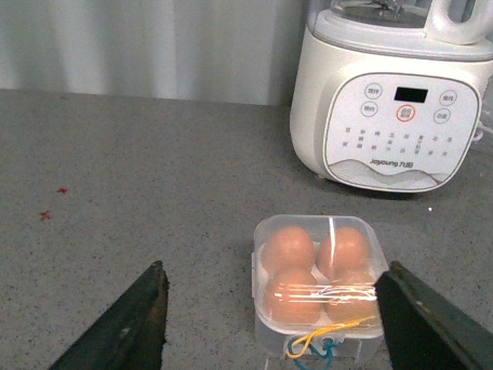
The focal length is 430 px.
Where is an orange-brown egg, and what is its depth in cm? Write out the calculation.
Location: (289, 249)
Edge pixels: (261, 253), (313, 247)
Size in the image = sqrt((313 - 261)^2 + (253 - 247)^2) = 52 px
Actual size: about 4.2 cm
Depth = focal length * actual size / size in the image = 430 * 4.2 / 52 = 34.7 cm
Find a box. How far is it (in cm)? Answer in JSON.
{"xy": [317, 265], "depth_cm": 33.6}
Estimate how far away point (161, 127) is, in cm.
64.2
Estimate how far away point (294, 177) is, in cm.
52.8
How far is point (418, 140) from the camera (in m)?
0.44
